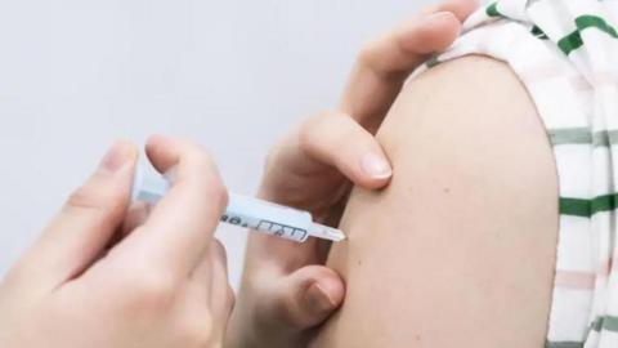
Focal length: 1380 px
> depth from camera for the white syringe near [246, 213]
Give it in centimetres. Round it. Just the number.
58
